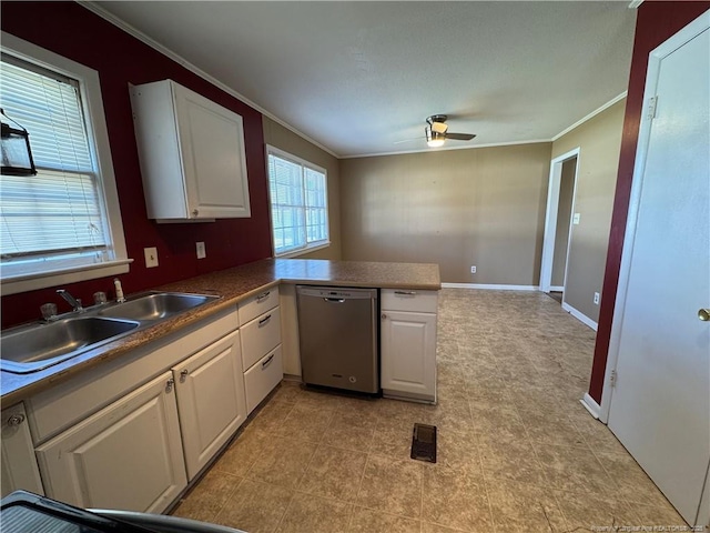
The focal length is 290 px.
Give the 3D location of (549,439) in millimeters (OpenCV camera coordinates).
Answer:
(1158, 1026, 1712)

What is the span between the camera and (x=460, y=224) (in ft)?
16.2

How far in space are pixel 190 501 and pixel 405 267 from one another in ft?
6.33

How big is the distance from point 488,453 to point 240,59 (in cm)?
297

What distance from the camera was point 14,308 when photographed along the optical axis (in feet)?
3.97

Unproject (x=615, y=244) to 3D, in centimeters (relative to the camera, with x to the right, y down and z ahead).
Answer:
(157, -13, 173)

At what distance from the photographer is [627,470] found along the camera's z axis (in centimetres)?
149

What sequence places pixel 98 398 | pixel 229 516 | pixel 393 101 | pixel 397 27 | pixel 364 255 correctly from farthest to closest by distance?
1. pixel 364 255
2. pixel 393 101
3. pixel 397 27
4. pixel 229 516
5. pixel 98 398

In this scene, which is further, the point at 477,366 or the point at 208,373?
the point at 477,366

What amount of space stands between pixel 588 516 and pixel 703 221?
1357mm

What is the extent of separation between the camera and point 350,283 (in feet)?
6.37

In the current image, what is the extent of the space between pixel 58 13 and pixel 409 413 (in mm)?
2885

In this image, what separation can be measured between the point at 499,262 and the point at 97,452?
17.0 feet

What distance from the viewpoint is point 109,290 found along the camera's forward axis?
1.59m

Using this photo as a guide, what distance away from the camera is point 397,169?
5082 mm

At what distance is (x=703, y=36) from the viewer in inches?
46.9

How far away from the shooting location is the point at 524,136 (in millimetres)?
4172

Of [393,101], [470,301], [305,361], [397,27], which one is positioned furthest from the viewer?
[470,301]

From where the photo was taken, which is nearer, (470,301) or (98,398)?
(98,398)

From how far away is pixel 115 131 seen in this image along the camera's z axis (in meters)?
1.61

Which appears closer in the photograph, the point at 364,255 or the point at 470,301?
the point at 470,301

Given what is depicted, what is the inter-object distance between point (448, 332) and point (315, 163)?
3.02 metres

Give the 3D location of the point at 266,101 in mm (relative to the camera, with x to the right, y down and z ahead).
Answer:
(-839, -1568, 2738)
